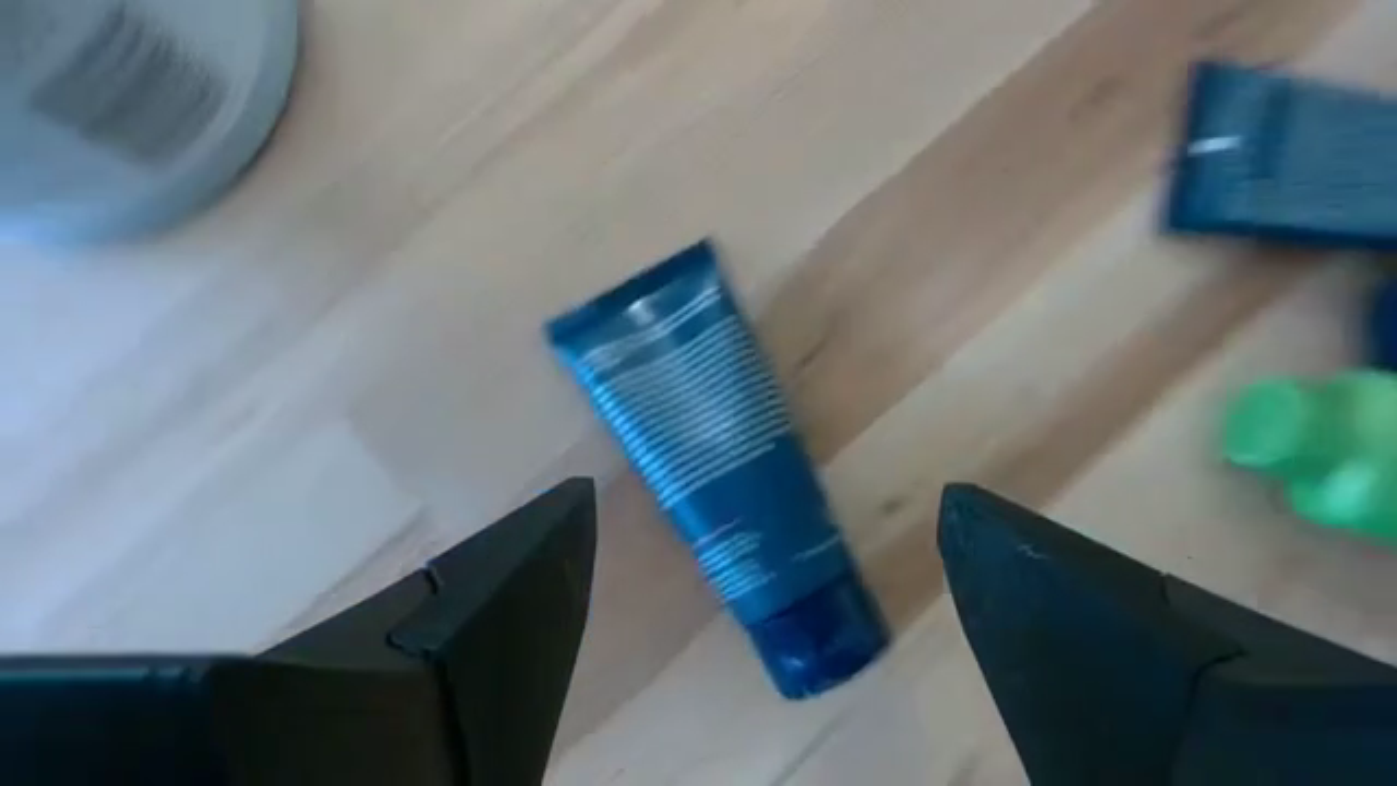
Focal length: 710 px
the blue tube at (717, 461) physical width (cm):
3.3
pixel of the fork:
Fork not found
